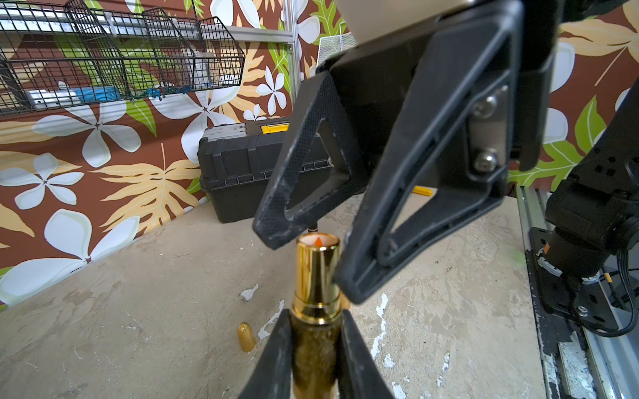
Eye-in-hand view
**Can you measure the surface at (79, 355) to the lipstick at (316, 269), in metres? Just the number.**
0.434

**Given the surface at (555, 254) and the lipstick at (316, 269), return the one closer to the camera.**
lipstick at (316, 269)

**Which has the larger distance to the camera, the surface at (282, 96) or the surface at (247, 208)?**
surface at (282, 96)

